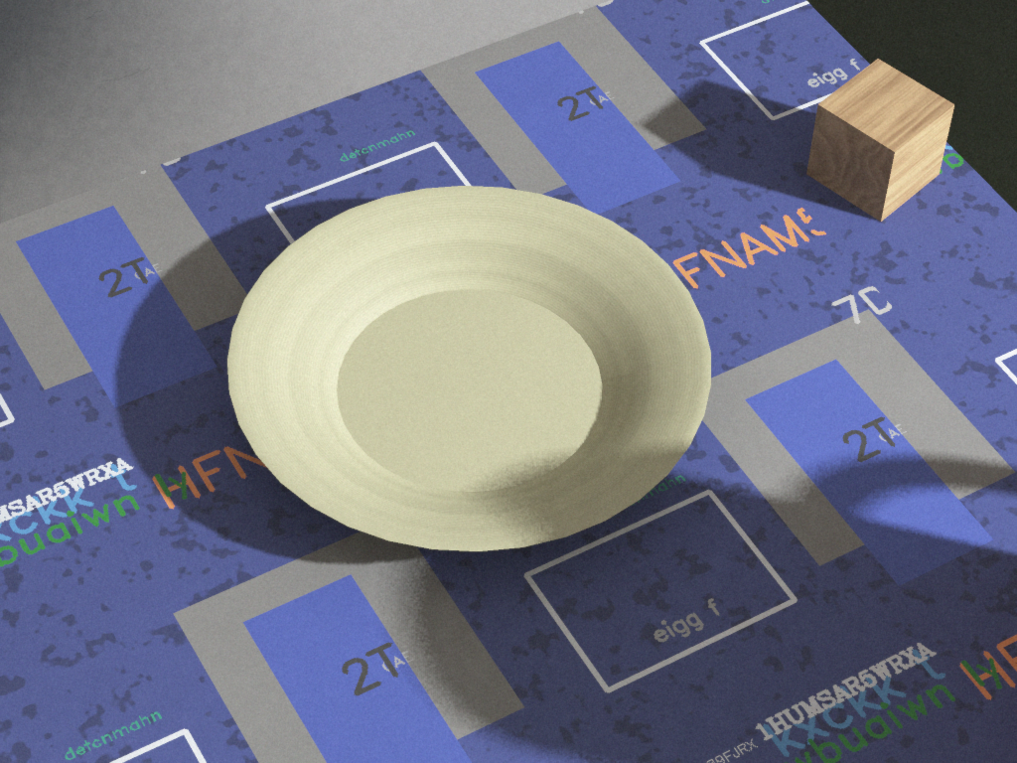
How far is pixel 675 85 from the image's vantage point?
77.8 cm

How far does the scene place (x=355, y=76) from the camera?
2.555ft

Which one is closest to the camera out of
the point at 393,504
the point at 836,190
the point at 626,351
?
the point at 393,504

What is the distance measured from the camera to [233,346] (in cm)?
67.4

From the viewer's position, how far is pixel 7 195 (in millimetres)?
739

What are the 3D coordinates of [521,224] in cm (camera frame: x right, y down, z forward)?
(0.4, -4.9, 71.4)

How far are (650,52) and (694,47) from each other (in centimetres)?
1.6

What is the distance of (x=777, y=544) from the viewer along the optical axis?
0.65 metres

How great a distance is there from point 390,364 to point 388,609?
0.284 ft

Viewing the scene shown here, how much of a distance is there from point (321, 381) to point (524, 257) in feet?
0.25

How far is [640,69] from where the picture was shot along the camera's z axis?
783mm

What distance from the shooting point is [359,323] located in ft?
2.29

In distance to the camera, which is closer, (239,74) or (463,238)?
(463,238)

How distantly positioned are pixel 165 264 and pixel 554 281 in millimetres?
122

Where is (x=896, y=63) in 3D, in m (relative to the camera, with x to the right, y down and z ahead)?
(0.217, -0.178, 1.286)

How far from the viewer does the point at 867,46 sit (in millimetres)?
1301

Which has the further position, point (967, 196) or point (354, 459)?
point (967, 196)

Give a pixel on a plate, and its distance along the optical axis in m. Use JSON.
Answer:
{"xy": [469, 368], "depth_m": 0.689}
